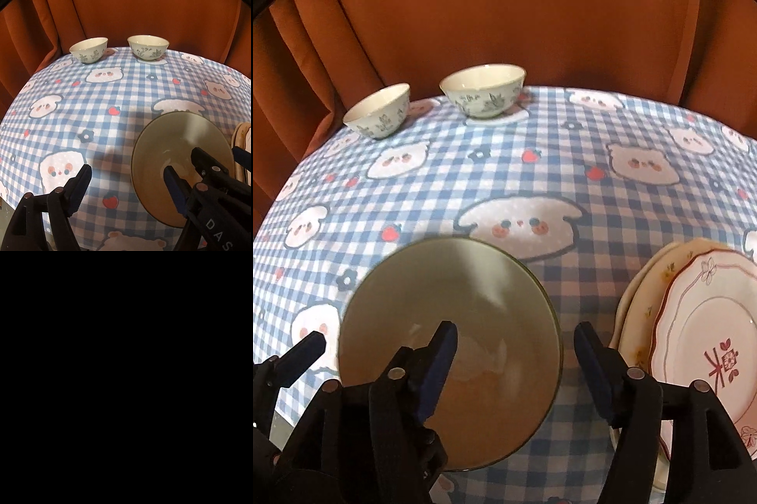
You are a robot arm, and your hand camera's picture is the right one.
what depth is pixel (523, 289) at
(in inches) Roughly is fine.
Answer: 5 in
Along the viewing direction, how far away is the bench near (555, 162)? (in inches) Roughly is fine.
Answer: 10 in
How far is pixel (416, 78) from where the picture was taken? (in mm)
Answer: 365 mm
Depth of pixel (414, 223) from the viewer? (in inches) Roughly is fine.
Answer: 9 in
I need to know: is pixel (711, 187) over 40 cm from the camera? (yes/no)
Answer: no
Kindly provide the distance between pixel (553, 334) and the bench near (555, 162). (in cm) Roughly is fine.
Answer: 21 cm
